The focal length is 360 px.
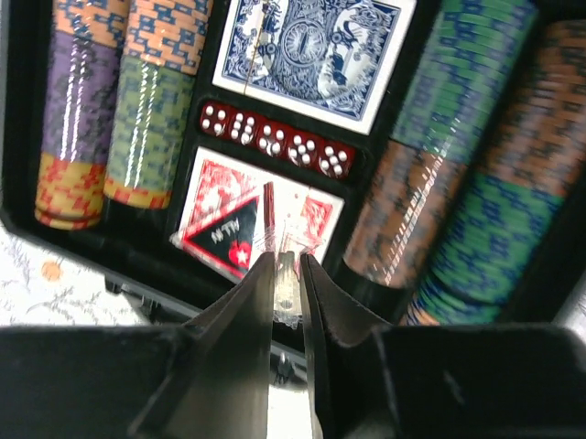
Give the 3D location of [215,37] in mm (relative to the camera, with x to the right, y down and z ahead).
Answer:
(-41, -99, 191)

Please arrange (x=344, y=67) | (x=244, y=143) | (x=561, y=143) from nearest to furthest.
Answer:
(x=561, y=143)
(x=344, y=67)
(x=244, y=143)

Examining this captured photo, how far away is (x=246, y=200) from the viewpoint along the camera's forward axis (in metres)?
0.206

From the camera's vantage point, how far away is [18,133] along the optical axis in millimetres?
215

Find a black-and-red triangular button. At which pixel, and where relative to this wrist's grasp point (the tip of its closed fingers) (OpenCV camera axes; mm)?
(224, 233), offset (-37, -10, 61)

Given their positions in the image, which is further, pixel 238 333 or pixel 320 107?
pixel 320 107

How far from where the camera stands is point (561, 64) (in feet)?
0.475

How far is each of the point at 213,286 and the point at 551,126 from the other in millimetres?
185

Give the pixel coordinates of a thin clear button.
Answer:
(287,283)

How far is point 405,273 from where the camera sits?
0.181 m

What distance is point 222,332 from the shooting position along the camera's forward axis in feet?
0.224

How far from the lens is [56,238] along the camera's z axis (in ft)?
0.730

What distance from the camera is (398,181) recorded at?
169 mm

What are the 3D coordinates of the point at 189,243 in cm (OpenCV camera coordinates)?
(-6.2, 1.4, 21.8)

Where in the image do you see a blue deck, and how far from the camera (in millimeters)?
[311,46], 179 millimeters

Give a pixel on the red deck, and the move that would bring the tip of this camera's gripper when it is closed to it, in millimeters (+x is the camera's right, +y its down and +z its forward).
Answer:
(320,215), offset (19, -21, 52)

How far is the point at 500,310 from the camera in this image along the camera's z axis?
0.177 meters

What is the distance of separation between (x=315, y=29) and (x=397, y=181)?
8.6cm

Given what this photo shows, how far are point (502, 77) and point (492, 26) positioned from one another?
0.070ft

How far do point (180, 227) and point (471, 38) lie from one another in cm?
18.1

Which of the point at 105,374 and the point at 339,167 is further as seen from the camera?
the point at 339,167
